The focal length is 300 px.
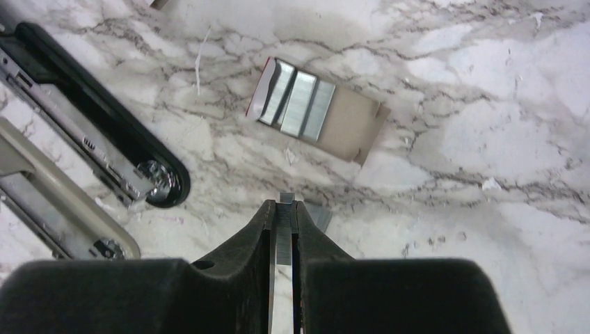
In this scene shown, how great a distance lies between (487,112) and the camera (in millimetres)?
170

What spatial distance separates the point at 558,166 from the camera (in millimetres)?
171

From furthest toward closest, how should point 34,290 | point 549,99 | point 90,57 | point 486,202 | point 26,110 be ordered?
point 26,110 > point 90,57 > point 486,202 > point 549,99 > point 34,290

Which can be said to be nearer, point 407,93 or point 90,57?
point 407,93

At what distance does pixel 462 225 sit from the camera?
19.0 centimetres

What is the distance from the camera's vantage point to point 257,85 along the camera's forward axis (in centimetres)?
17.8

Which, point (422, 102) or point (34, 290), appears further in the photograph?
point (422, 102)

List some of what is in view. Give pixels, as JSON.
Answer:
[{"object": "staple strip", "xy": [284, 226]}]

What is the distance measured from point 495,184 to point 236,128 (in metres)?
0.164

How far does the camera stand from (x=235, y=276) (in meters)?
0.053

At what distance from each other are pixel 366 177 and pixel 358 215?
0.087 ft

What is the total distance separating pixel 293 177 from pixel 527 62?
14.6cm

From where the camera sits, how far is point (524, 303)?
0.644 ft

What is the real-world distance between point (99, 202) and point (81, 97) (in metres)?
0.083

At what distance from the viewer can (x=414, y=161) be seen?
184 millimetres

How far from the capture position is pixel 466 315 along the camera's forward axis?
0.030 metres

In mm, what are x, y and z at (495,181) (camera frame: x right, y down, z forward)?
(119, 8, 179)

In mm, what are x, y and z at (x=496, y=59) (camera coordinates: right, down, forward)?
(108, -59, 162)
